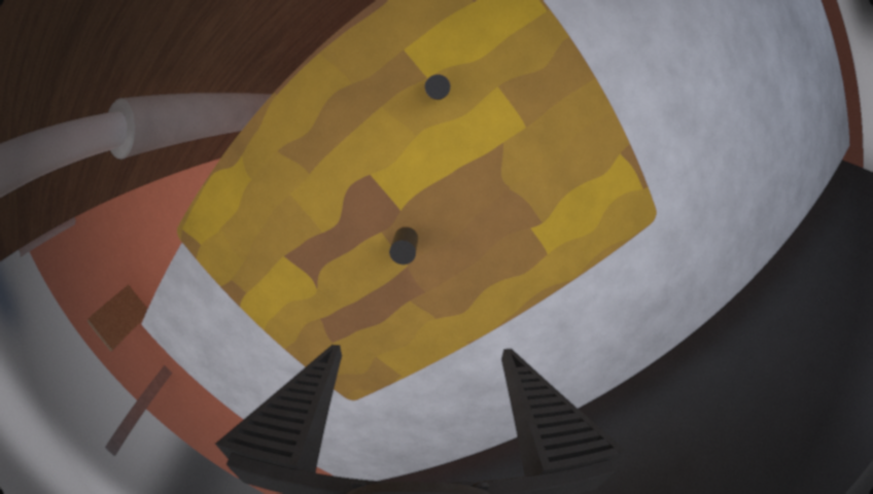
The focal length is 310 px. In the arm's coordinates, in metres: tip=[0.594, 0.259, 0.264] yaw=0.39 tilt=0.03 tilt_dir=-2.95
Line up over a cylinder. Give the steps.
Cylinder: pixel (404, 246)
Going straight down, the gripper lands at: (430, 215)
Offset right in the image ≈ -0.025 m
Offset up in the image ≈ -0.020 m
Image right, in the arm's axes = (cos(yaw), sin(yaw)) = (cos(0.39), sin(0.39)) = (0.925, 0.380)
Image up, in the arm's axes = (-sin(yaw), cos(yaw)) = (-0.380, 0.925)
Move = offset right × image right + offset up × image up = -0.025 × (0.925, 0.380) + (-0.020) × (-0.380, 0.925) = (-0.016, -0.028) m
New position = tip + move = (0.594, 0.259) + (-0.016, -0.028) = (0.578, 0.231) m
Length of the move = √((-0.016)² + (-0.028)²) = 0.032 m
Lined up already (within 0.02 m)? 0.032 ≥ 0.02, so no
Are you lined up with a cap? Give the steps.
Cap: pixel (438, 86)
Going straight down, the gripper lands at: (430, 215)
Offset right in the image ≈ 0.004 m
Offset up in the image ≈ 0.133 m
Image right, in the arm's axes = (cos(yaw), sin(yaw)) = (cos(0.39), sin(0.39)) = (0.925, 0.380)
Image up, in the arm's axes = (-sin(yaw), cos(yaw)) = (-0.380, 0.925)
Move = offset right × image right + offset up × image up = 0.004 × (0.925, 0.380) + 0.133 × (-0.380, 0.925) = (-0.047, 0.125) m
New position = tip + move = (0.594, 0.259) + (-0.047, 0.125) = (0.547, 0.384) m
Length of the move = √((-0.047)² + 0.125²) = 0.134 m
Lined up (within 0.02 m)? 0.134 ≥ 0.02, so no
